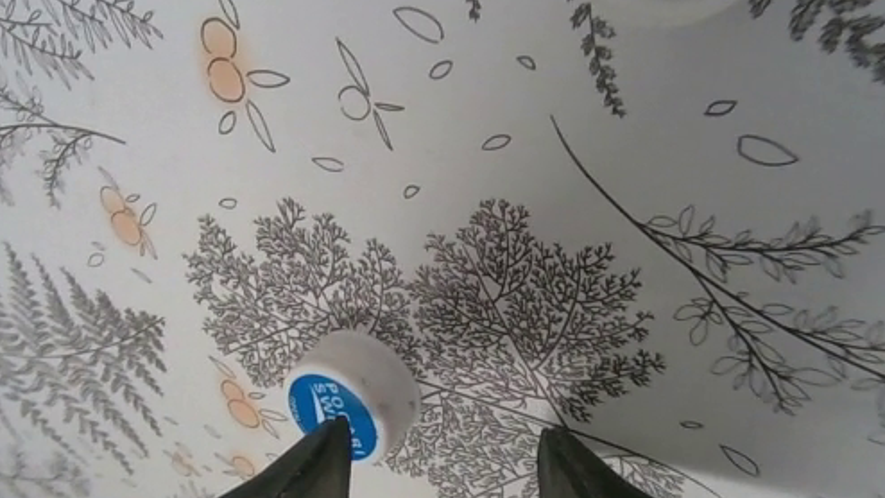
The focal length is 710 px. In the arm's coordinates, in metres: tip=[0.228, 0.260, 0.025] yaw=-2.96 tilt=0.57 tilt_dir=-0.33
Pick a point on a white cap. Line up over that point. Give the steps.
White cap: at (350, 375)
Spot straight below the gripper: (472, 402)
Gap right in the image ≈ -0.024 m
Gap up in the image ≈ 0.006 m
Image right, in the arm's axes = (cos(yaw), sin(yaw)) = (cos(-2.96), sin(-2.96)) = (-0.984, -0.181)
Image up, in the arm's axes = (-sin(yaw), cos(yaw)) = (0.181, -0.984)
Move = gap right × image right + gap up × image up = -0.024 × (-0.984, -0.181) + 0.006 × (0.181, -0.984) = (0.025, -0.002) m
Target = tip + move = (0.228, 0.260) + (0.025, -0.002) = (0.253, 0.258) m
Distance to move = √(0.025² + (-0.002)²) = 0.025 m
Already lined up (within 0.02 m)? 0.025 ≥ 0.02, so no
